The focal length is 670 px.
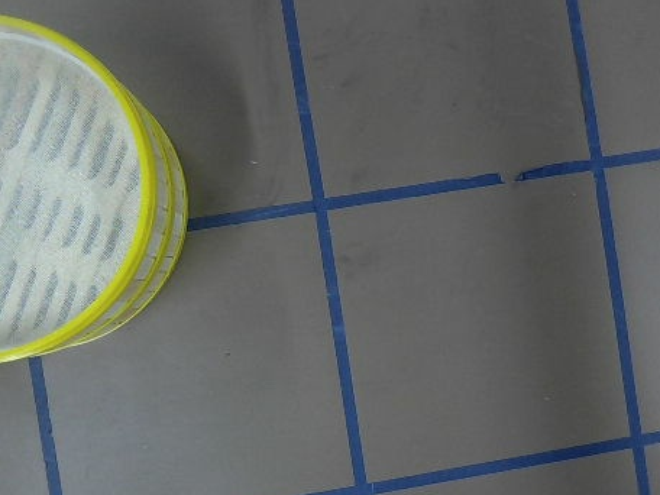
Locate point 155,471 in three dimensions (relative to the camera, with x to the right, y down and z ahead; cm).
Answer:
(-14.1, 18.1, 54.0)

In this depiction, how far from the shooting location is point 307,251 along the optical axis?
548mm

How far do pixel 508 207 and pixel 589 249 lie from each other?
0.256 ft

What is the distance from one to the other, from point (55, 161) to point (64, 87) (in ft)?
0.163

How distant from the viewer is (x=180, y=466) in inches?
21.29

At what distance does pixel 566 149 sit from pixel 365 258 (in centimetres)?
19.2

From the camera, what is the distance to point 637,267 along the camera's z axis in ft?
1.825

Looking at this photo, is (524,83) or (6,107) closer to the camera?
(6,107)

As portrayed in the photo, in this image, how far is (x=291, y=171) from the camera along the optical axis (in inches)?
21.59

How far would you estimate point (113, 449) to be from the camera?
0.539m

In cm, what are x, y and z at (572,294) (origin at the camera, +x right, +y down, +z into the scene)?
(20.4, 4.0, 55.4)

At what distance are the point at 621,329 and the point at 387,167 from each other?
0.791ft

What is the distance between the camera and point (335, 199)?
1.802 ft

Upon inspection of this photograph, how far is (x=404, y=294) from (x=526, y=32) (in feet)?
0.789

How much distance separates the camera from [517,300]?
1.813ft

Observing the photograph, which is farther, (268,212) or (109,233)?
(268,212)

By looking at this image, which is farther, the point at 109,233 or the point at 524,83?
the point at 524,83

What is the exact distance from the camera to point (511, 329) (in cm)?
55.2

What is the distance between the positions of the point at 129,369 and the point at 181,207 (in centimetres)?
14.0

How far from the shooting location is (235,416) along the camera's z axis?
54.3 cm

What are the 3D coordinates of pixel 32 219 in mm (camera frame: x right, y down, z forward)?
(-199, -19, 455)
